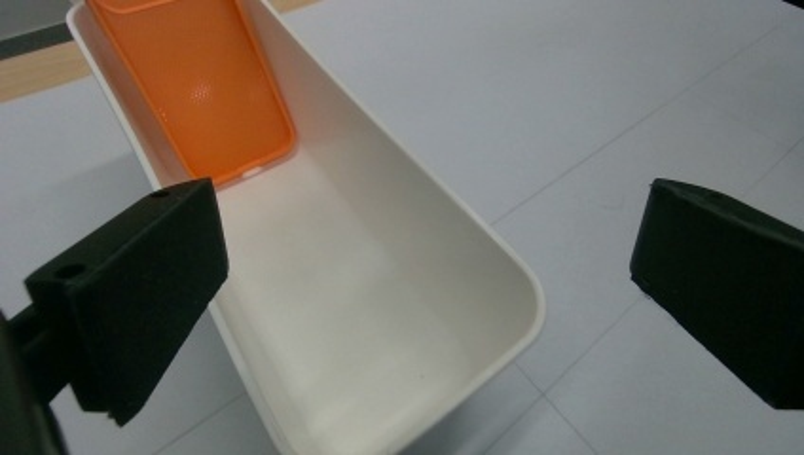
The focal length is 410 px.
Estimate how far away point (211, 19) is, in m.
0.24
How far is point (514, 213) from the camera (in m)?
0.28
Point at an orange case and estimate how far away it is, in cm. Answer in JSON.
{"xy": [182, 40], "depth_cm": 24.1}
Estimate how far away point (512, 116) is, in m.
0.33
